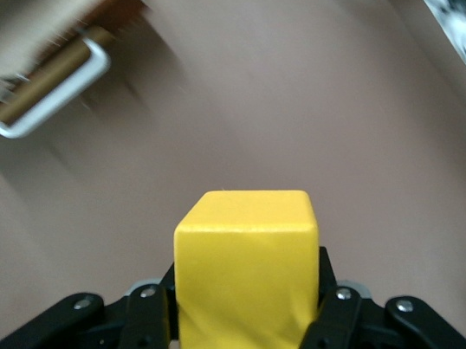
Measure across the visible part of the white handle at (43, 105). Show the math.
Physical span ≈ 16.3 cm
Edges: (12, 138), (101, 47)
Apparent span = √((101 - 12)² + (138 - 47)²) = 127 px
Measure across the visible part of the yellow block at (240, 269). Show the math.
Physical span ≈ 5.0 cm
Edges: (175, 269), (318, 269)
Apparent span = 318 - 175 = 143 px
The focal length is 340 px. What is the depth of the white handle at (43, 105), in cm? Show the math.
Depth = focal length × physical span / apparent span = 340 × 16.3 / 127 = 43.6 cm
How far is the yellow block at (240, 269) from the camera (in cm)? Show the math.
Depth = focal length × physical span / apparent span = 340 × 5.0 / 143 = 11.9 cm
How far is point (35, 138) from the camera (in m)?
0.567
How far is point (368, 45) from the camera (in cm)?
56.4
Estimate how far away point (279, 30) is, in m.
0.564
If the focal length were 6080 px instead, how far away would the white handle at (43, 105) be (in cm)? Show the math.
Depth = focal length × physical span / apparent span = 6080 × 16.3 / 127 = 780.3 cm
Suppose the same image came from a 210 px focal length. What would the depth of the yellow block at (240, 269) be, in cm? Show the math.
Depth = focal length × physical span / apparent span = 210 × 5.0 / 143 = 7.3 cm
